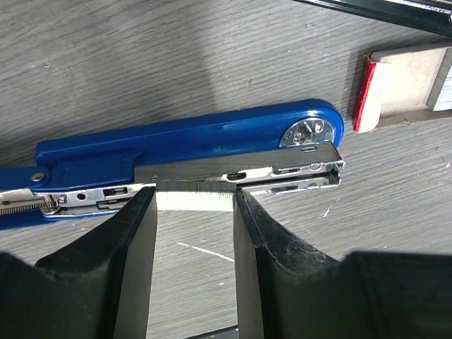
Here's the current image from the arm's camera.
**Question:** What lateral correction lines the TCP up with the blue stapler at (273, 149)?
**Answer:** 4.0 cm to the right or so.

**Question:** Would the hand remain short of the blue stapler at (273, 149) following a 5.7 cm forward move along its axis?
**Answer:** No.

